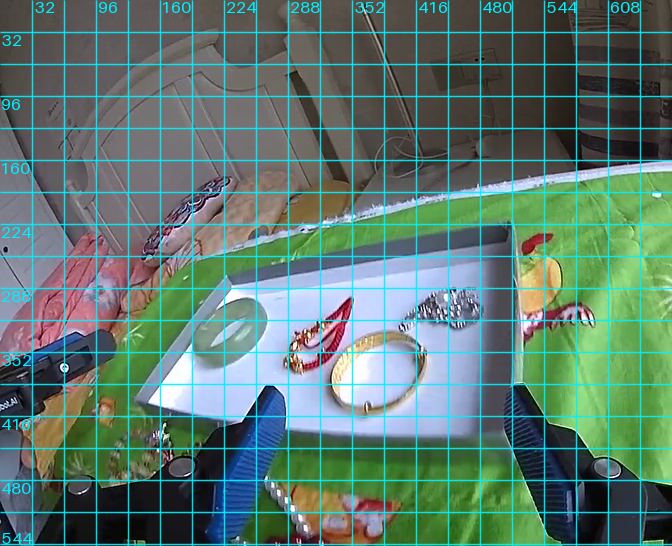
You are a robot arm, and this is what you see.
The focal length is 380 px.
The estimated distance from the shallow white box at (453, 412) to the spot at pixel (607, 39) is 686 mm.
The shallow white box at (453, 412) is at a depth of 182 mm.
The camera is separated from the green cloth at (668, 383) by 127 mm.
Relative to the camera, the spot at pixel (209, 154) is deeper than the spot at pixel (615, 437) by 1101 mm.
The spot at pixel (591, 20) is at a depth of 447 mm.
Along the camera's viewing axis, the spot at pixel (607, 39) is 442 mm out.
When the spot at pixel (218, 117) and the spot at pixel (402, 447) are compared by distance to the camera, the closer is the spot at pixel (402, 447).
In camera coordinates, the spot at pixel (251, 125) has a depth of 1113 mm.
